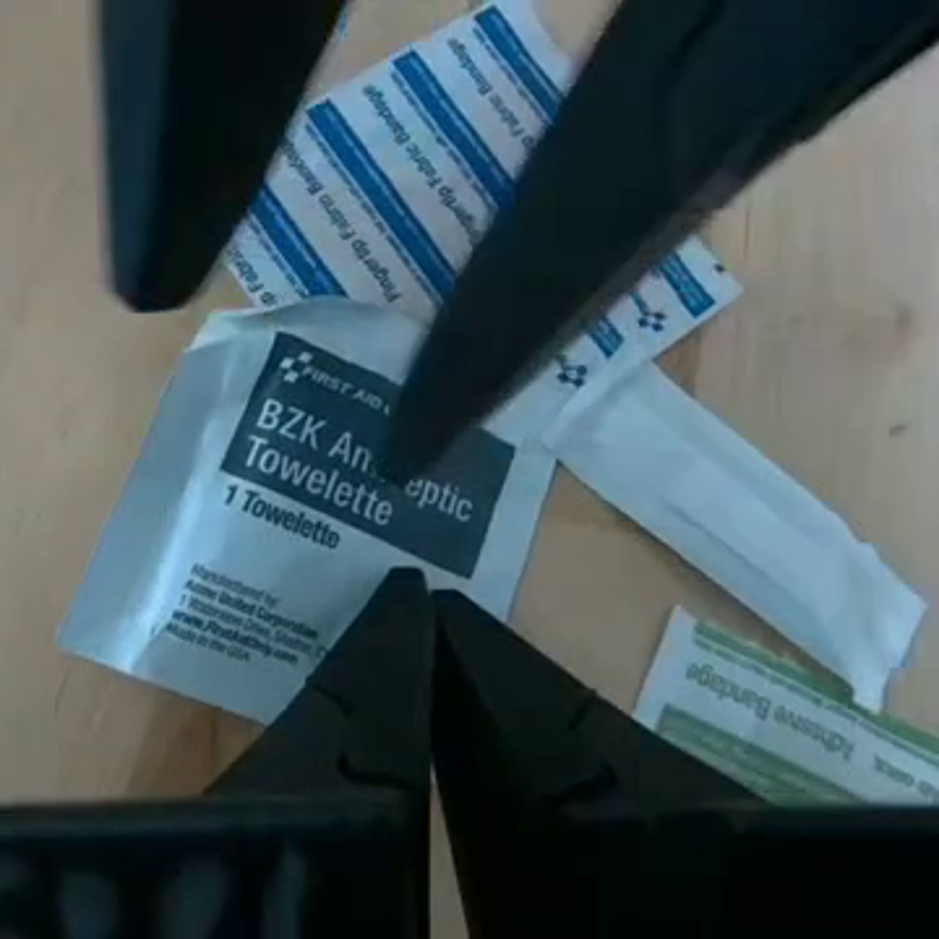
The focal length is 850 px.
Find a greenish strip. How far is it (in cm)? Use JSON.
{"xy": [731, 747], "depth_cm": 9.6}
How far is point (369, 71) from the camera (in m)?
0.107
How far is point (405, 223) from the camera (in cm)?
10.3
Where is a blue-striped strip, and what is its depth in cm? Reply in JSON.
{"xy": [327, 118], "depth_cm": 10.4}
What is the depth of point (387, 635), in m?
0.090
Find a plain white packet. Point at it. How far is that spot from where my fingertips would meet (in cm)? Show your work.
Where the fingertips would meet: pixel (433, 624), depth ≈ 11.0 cm
Plain white packet: pixel (640, 442), depth ≈ 10.0 cm
Ahead = object depth - fingertip depth = 10.0 - 11.0 = -1.0 cm
Right of the fingertips ≈ 2.4 cm
Down from the fingertips ≈ -2.3 cm
Total distance = √(ahead² + right² + down²) = √((-1.0)² + 2.4² + (-2.3)²) = 3.5 cm
